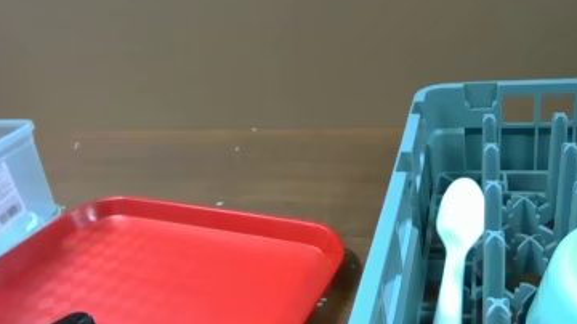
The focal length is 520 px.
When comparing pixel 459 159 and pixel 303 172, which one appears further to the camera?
pixel 303 172

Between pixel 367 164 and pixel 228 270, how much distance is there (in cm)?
20.0

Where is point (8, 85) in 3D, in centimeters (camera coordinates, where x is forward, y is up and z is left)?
(81.2, 11.3, 40.9)

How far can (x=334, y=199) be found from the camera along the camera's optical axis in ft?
1.643

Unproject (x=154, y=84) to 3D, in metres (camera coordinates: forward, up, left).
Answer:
(0.724, 0.105, 0.178)

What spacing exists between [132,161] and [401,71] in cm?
34.9

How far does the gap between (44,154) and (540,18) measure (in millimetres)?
648

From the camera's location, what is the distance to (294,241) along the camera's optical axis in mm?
446

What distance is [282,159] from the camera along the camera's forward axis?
1.972ft

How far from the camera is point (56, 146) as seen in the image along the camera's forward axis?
76.3cm

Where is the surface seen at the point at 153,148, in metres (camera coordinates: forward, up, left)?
(0.697, 0.018, 0.173)

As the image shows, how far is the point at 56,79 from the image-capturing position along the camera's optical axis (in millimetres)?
777

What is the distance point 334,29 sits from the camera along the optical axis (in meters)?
0.603

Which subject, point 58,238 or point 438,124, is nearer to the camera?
point 438,124

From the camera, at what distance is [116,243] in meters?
0.498

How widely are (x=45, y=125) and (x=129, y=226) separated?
38.9cm

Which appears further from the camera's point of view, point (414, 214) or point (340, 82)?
point (340, 82)

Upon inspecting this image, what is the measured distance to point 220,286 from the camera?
414mm

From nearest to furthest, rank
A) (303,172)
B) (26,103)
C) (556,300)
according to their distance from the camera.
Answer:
(556,300), (303,172), (26,103)

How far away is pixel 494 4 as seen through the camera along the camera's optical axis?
20.87 inches

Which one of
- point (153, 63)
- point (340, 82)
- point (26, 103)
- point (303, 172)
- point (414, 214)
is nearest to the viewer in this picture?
point (414, 214)

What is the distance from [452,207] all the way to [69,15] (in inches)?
23.38

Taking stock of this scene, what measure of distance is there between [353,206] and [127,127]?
419 millimetres
